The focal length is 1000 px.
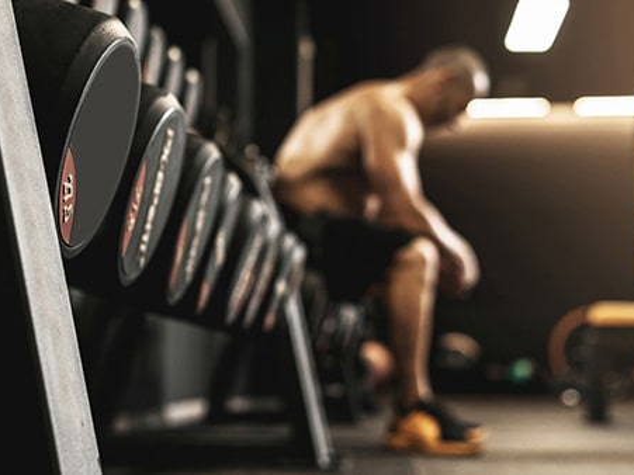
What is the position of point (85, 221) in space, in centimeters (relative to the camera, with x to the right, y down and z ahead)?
(-22, -2, 94)

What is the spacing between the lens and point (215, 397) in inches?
164

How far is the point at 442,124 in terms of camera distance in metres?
3.63

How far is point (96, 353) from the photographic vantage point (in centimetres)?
258

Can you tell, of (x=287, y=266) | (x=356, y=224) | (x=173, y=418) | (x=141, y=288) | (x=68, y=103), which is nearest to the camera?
(x=68, y=103)

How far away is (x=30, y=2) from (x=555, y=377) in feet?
25.2

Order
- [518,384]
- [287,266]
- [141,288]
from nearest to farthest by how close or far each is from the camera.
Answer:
[141,288], [287,266], [518,384]

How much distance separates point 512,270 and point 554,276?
0.36 m

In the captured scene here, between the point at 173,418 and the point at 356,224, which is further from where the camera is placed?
the point at 173,418

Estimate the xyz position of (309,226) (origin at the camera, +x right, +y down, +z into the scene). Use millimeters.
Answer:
(-22, -34, 3188)

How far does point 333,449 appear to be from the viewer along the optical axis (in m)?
3.15

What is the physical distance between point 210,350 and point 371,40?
361 cm

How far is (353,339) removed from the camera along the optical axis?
515 centimetres

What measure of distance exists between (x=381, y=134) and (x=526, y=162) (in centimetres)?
555

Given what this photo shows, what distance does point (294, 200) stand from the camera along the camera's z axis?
3.46m

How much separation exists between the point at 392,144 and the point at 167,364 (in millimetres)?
1575

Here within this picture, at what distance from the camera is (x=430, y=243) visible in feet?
10.9

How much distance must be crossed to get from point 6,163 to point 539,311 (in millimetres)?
8151

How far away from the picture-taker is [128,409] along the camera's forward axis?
147 inches

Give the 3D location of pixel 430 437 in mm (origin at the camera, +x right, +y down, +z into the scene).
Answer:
(345, 607, 3025)

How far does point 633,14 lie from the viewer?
7438 mm

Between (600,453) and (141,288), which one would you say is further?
(600,453)
